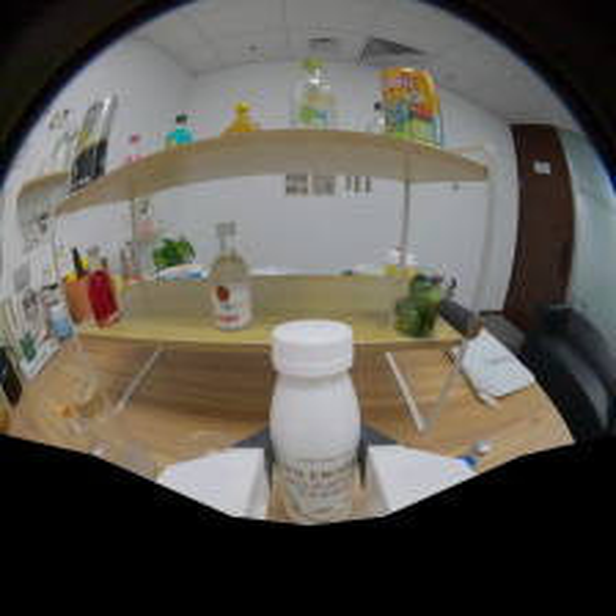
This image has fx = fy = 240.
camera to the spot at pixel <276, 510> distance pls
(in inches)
7.3 inches
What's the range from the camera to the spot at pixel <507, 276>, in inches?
83.7 inches
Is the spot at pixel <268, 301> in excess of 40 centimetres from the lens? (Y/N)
N
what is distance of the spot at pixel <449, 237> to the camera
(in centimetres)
194.7 centimetres
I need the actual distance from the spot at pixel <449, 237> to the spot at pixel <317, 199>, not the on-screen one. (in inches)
51.3 inches
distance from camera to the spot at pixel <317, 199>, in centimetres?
181.9 centimetres
